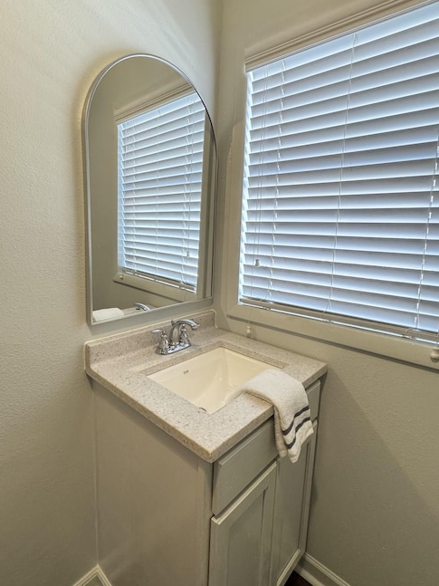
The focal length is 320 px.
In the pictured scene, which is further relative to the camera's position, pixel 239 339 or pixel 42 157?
pixel 239 339

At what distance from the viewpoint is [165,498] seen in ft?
3.15

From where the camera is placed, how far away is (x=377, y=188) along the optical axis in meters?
1.13

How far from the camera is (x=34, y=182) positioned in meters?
0.92

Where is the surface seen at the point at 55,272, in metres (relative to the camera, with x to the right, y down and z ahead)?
(-0.55, -0.07, 1.02)

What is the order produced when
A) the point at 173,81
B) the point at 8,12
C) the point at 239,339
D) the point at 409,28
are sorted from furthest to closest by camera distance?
the point at 239,339
the point at 173,81
the point at 409,28
the point at 8,12

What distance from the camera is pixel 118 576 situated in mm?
1237

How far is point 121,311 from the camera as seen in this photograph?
1234 millimetres

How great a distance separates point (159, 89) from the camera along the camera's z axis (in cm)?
122

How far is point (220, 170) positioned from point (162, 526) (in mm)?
1418

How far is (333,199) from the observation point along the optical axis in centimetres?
122

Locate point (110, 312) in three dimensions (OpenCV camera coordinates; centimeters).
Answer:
(-42, 7, 119)

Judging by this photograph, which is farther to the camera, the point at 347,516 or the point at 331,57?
the point at 347,516

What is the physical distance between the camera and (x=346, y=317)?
1.26m

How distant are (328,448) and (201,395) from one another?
561mm

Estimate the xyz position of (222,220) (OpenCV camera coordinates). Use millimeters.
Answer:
(6, -365, 1555)

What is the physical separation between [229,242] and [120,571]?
4.54 ft

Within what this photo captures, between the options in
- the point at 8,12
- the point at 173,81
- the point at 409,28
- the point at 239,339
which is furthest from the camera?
the point at 239,339

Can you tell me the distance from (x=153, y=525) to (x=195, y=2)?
2.00m

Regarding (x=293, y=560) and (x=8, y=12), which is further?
(x=293, y=560)

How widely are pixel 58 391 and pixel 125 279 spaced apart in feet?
1.55

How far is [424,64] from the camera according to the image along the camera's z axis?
100 cm

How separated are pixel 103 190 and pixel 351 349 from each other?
1.10m
